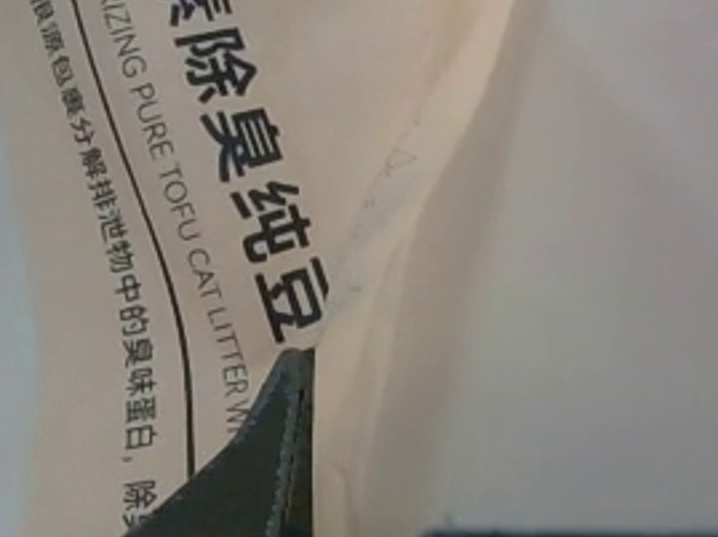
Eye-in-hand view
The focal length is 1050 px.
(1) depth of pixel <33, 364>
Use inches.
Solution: I'd estimate 6.0 in.
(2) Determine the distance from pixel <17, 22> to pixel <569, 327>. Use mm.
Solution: ~118 mm
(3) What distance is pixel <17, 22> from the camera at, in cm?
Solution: It's roughly 16.5 cm from the lens.
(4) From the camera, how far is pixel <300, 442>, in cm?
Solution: It's roughly 10.6 cm from the lens.
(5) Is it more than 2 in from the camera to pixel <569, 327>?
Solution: Yes
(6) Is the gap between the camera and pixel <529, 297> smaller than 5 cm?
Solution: No
